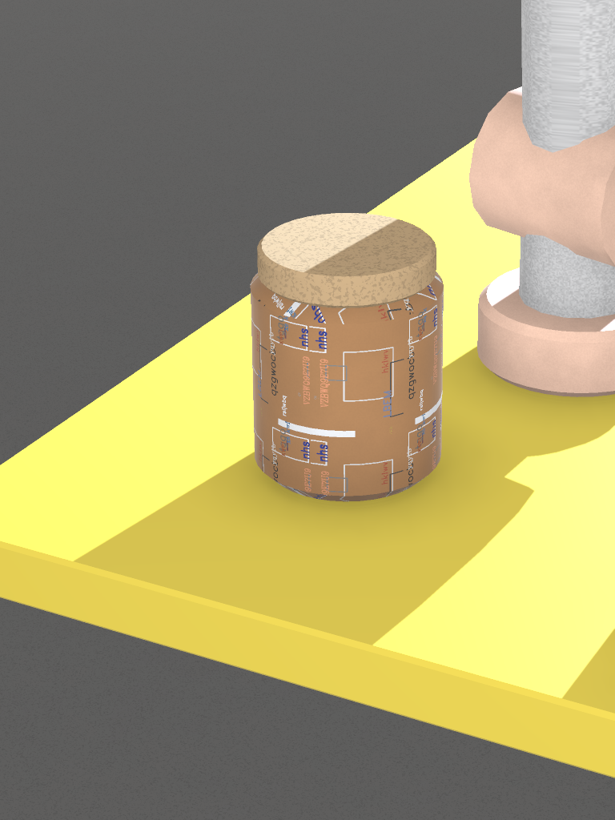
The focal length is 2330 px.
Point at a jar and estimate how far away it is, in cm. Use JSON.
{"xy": [347, 355], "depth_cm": 101.3}
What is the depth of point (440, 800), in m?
2.16
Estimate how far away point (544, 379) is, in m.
1.14
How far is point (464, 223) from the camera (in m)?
1.36
